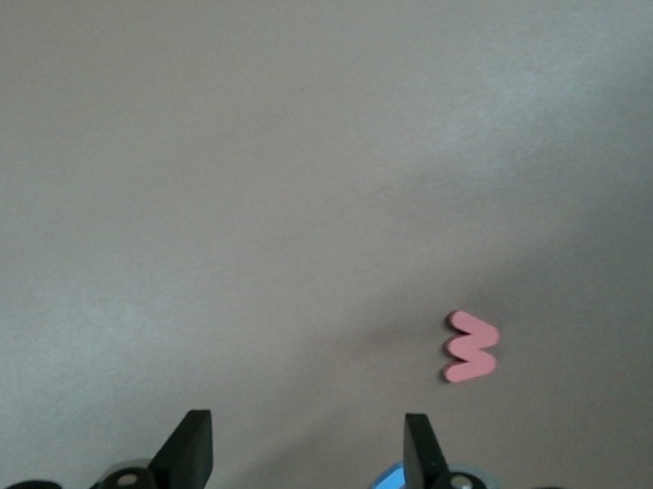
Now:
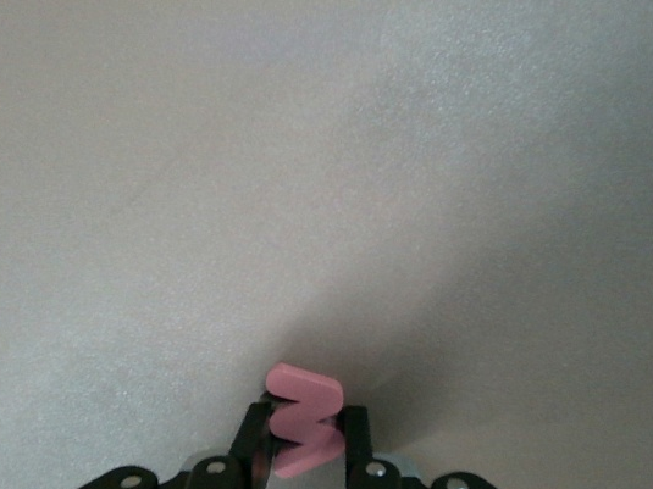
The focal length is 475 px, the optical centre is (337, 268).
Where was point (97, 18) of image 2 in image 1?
[389, 73]
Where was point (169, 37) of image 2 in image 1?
[432, 95]
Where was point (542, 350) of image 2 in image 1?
[617, 333]
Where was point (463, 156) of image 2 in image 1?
[594, 207]
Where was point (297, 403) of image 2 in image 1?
[469, 335]
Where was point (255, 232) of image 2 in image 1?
[459, 225]
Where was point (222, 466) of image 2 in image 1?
on the gripper
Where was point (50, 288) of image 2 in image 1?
[318, 233]
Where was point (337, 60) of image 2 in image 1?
[531, 133]
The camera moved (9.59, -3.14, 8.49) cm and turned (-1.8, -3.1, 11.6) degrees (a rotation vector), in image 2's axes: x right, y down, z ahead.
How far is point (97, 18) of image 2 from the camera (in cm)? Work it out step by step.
Match in image 1: (389, 73)
Lens distortion: small
Corrected for the turn = (389, 73) rotated by (1.8, 3.1, -11.6) degrees = (373, 45)
Shift in x = 373 - 97 = 276 px
Pixels from centre = 373 - 337 = 36 px
Depth = (focal length * move right - pixels from centre * move ahead) / shift = (475 * 9.59 - 36 * 8.49) / 276 = (4555.25 - 305.64) / 276 = 4249.61 / 276 = 15.4 cm
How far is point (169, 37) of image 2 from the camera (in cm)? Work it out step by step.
Match in image 1: (432, 95)
Lens distortion: small
Corrected for the turn = (432, 95) rotated by (1.8, 3.1, -11.6) degrees = (421, 57)
Shift in x = 421 - 169 = 252 px
Pixels from centre = 421 - 337 = 84 px
Depth = (focal length * move right - pixels from centre * move ahead) / shift = (475 * 9.59 - 84 * 8.49) / 252 = (4555.25 - 713.16) / 252 = 3842.09 / 252 = 15.2 cm
